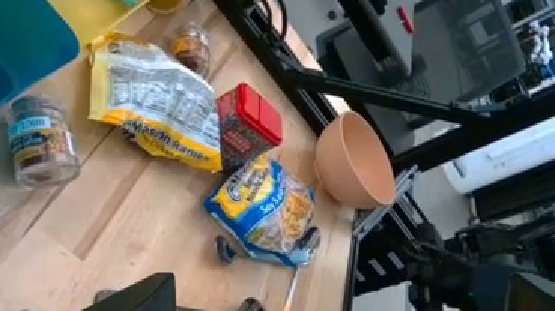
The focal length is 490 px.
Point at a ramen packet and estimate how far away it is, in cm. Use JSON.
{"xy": [260, 205], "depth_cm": 50.4}
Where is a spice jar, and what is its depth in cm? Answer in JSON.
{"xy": [41, 137], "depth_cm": 32.5}
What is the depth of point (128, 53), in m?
0.428
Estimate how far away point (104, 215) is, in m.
0.389
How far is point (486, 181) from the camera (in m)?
3.955
